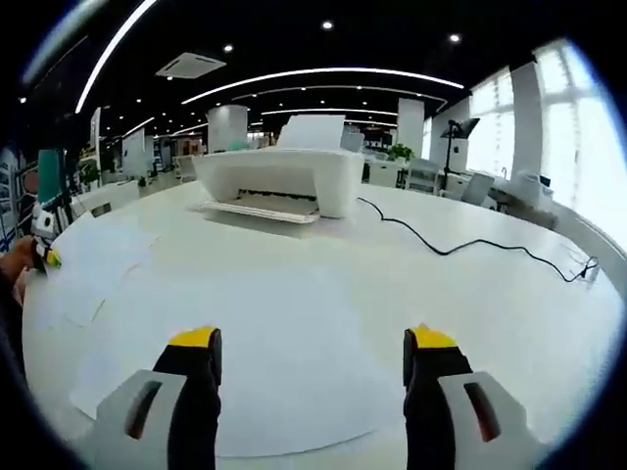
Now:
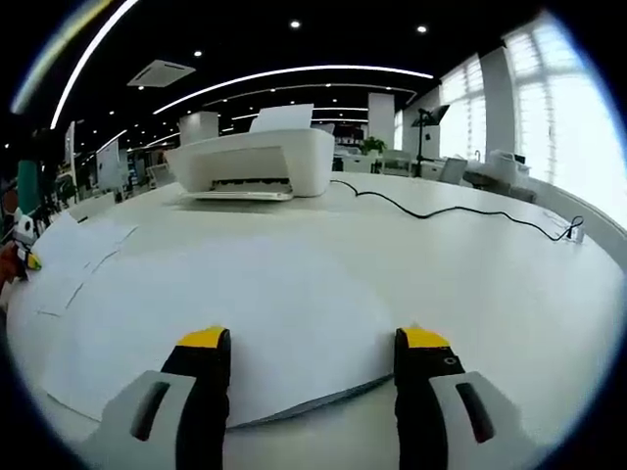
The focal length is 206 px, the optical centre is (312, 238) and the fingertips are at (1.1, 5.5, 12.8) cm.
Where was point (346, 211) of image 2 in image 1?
[370, 239]
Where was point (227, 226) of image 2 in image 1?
[252, 250]
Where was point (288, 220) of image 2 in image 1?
[312, 247]
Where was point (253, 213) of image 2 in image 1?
[277, 234]
